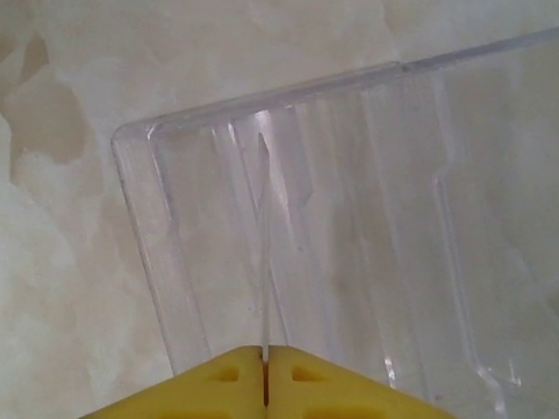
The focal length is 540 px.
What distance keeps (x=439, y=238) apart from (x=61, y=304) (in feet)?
0.417

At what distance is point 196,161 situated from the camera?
170mm

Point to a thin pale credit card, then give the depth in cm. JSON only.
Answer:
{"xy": [265, 249], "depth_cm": 17.8}

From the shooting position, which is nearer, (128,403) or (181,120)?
(128,403)

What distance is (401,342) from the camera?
18.9cm

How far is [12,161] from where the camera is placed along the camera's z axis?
0.164m

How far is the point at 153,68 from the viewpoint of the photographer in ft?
0.539

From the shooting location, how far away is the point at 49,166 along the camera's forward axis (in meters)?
0.166

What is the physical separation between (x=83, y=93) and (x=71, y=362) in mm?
88

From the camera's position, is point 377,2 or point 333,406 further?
point 377,2

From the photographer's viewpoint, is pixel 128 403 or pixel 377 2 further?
pixel 377 2

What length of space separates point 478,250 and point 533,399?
6.0cm

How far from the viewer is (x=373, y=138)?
0.175 m

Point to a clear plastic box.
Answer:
(395,278)

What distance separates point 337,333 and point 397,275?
2.8cm

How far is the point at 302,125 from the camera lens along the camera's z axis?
17.2cm

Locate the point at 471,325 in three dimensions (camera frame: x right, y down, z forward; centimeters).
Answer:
(6.6, 4.0, 19.1)

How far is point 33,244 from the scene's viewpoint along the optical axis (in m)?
0.169

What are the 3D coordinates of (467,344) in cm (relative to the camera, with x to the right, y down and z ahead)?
(6.5, 4.7, 19.2)
